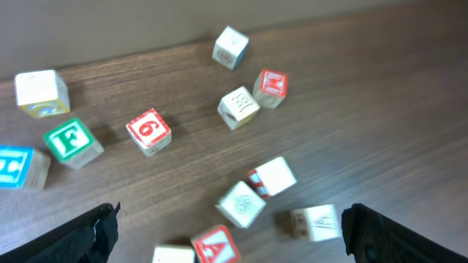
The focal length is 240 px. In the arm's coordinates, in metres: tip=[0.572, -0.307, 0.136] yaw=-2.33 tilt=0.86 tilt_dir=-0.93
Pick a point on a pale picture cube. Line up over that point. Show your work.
Pale picture cube: pixel (42, 101)
Where the gripper would land: (203, 222)
Offset right in the image ≈ -0.149 m
Offset up in the image ≈ 0.096 m
Image right, in the arm's axes = (cos(yaw), sin(yaw)) = (cos(-2.33), sin(-2.33)) = (-0.688, -0.725)
Image up, in the arm's axes = (-sin(yaw), cos(yaw)) = (0.725, -0.688)
Move = offset right * image right + offset up * image up = -0.149 * (-0.688, -0.725) + 0.096 * (0.725, -0.688) = (0.172, 0.042) m
Target = tip + move = (0.572, -0.307) + (0.172, 0.042) = (0.744, -0.265) m
Length of the move = sqrt(0.172^2 + 0.042^2) = 0.177 m
Lined up before moving (within 0.02 m)? 0.177 >= 0.02, so no
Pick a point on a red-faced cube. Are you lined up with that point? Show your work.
Red-faced cube: pixel (270, 87)
Where the gripper would land: (203, 222)
Offset right in the image ≈ 0.065 m
Offset up in the image ≈ 0.141 m
Image right, in the arm's axes = (cos(yaw), sin(yaw)) = (cos(-2.33), sin(-2.33)) = (-0.688, -0.725)
Image up, in the arm's axes = (-sin(yaw), cos(yaw)) = (0.725, -0.688)
Move = offset right * image right + offset up * image up = 0.065 * (-0.688, -0.725) + 0.141 * (0.725, -0.688) = (0.058, -0.144) m
Target = tip + move = (0.572, -0.307) + (0.058, -0.144) = (0.630, -0.451) m
Length of the move = sqrt(0.058^2 + (-0.144)^2) = 0.155 m
Lined up (within 0.02 m)? 0.155 >= 0.02, so no
